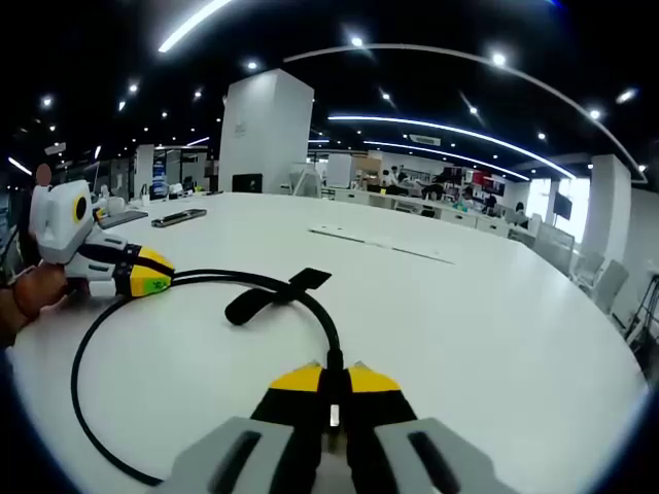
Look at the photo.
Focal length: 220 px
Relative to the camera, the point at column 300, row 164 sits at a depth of 259.0 cm.
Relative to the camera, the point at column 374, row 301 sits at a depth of 21.5 cm.
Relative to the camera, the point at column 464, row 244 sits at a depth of 50.1 cm.
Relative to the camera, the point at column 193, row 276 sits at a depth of 21.3 cm.
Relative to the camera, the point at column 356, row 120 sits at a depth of 476.7 cm.
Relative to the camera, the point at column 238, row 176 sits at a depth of 247.6 cm.
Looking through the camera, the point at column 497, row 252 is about 47.9 cm away.
